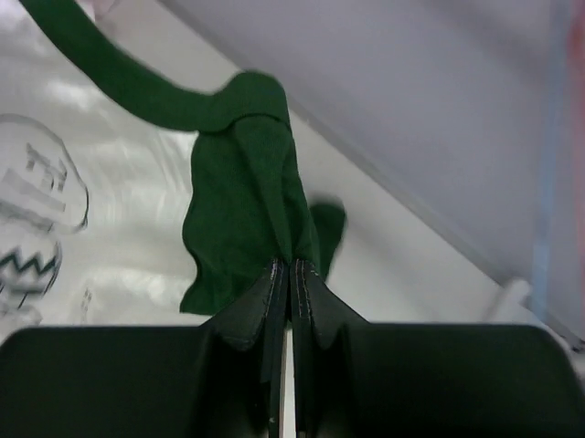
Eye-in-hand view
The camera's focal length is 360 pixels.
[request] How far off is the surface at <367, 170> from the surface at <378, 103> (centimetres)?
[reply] 12.0 cm
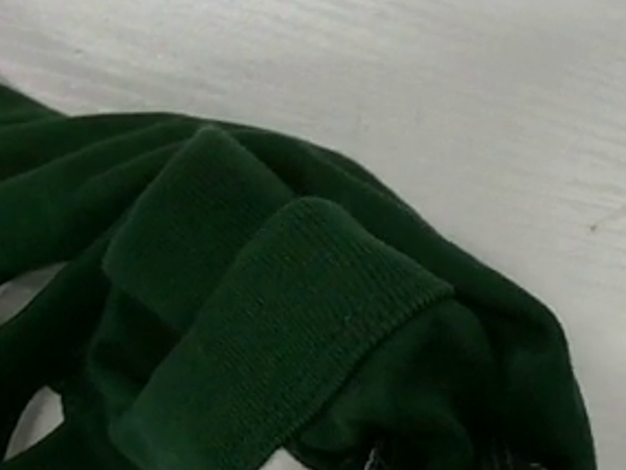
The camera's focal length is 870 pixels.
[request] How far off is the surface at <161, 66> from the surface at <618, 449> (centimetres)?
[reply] 16.7 cm
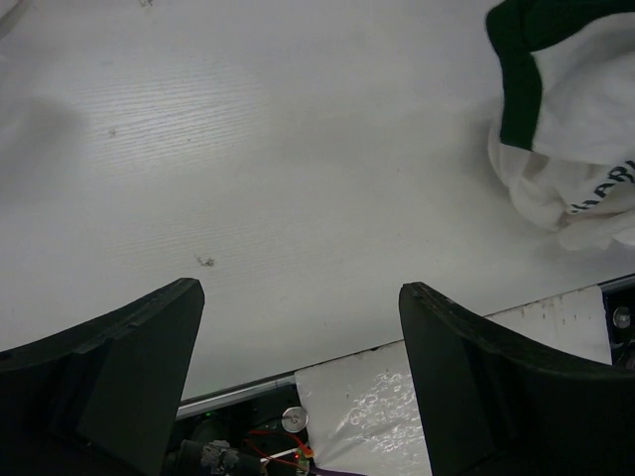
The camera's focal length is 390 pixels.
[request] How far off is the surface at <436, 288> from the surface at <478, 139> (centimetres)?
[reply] 18.4 cm
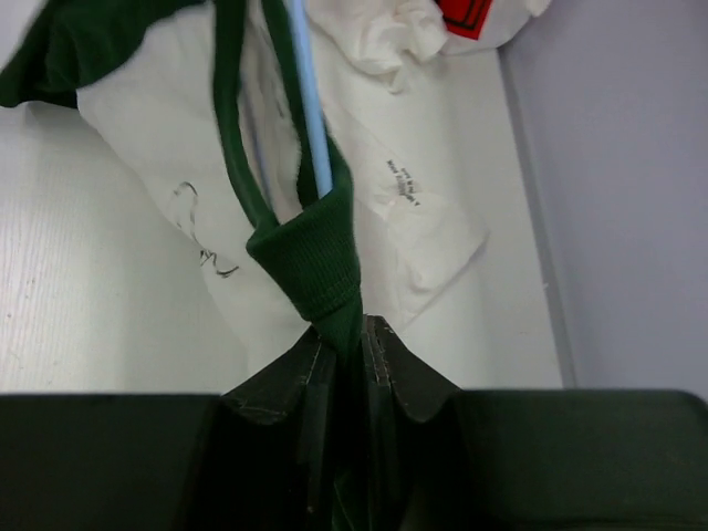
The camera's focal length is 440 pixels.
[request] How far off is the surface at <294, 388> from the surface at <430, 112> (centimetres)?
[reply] 57.4 cm
